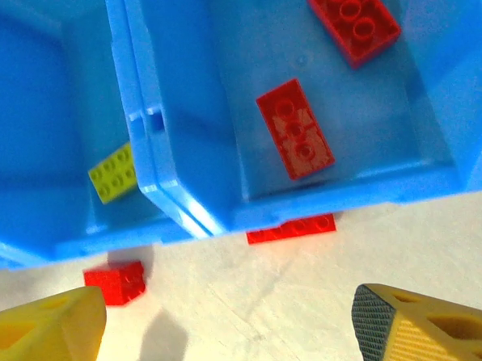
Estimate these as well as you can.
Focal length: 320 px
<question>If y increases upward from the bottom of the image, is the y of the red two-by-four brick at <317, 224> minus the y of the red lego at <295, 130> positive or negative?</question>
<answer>negative</answer>
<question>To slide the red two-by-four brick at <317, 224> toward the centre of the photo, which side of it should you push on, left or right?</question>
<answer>right</answer>
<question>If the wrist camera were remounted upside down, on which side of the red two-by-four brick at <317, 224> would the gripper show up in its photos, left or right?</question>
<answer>right</answer>
